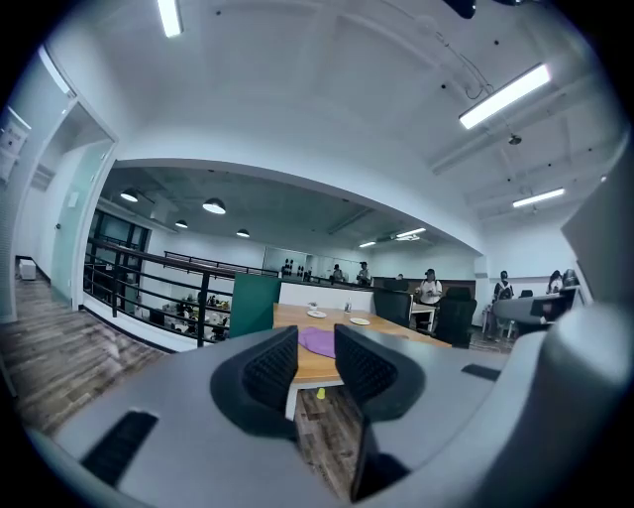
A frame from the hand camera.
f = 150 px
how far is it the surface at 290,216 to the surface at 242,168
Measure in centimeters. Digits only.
402.6
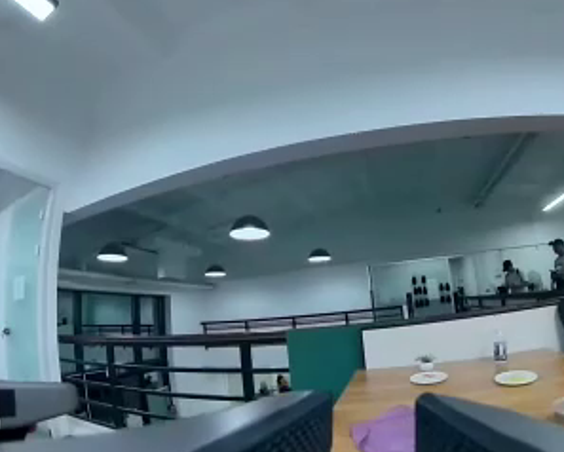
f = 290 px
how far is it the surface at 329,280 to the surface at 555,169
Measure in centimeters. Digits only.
513.4
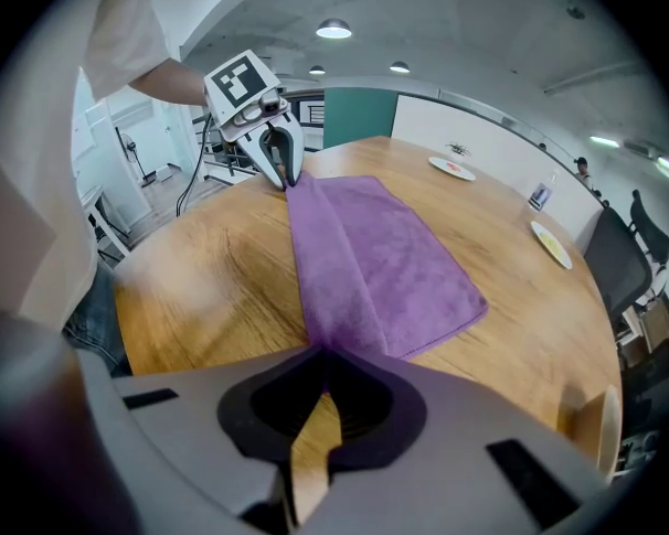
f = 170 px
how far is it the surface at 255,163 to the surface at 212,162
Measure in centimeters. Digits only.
332.2
